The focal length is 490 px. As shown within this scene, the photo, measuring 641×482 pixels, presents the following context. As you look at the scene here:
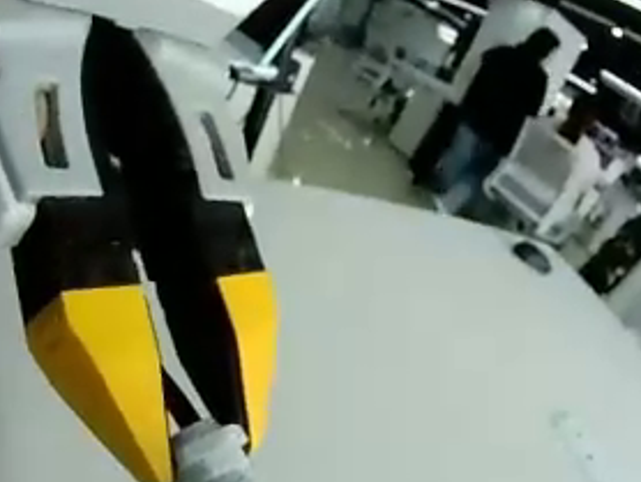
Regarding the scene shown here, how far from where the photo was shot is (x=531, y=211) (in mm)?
2676

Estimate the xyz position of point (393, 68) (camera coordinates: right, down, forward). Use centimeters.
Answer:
(78.2, -178.4, 478.2)

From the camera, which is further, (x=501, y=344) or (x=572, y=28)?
(x=572, y=28)

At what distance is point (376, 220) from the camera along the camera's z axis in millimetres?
731

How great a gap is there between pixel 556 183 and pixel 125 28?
9.455ft

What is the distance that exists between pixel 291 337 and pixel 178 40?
12.33 inches

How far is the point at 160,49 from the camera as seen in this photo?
13.7 cm

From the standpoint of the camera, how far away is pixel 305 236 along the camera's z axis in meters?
0.586

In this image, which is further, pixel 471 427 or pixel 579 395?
pixel 579 395

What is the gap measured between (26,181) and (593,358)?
842 mm

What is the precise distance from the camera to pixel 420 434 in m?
0.384

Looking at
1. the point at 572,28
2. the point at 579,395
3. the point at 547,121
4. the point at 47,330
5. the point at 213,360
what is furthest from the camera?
the point at 572,28

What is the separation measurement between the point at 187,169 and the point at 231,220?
19 millimetres

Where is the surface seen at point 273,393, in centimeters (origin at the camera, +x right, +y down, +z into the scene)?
(-3.4, 11.4, 35.3)

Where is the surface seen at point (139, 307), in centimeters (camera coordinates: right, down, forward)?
(-3.8, 1.4, 9.8)

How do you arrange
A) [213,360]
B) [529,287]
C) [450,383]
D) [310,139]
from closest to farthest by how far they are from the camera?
[213,360]
[450,383]
[529,287]
[310,139]

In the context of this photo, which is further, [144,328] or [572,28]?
[572,28]

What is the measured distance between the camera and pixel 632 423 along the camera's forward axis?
606 mm

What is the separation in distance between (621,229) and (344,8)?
390.6 cm

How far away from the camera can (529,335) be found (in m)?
0.657

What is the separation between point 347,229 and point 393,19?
16.749ft

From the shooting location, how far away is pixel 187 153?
0.132m

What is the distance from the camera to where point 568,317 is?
2.653 ft
